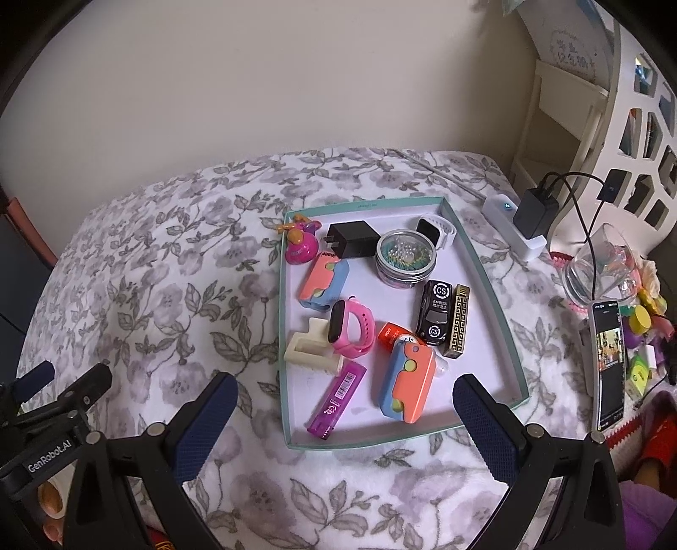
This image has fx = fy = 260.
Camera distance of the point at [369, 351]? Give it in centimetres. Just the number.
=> 26.0
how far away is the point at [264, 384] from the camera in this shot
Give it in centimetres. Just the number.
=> 25.1
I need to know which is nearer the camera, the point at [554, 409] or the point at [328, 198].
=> point at [554, 409]
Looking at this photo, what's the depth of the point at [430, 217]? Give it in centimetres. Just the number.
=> 33.9
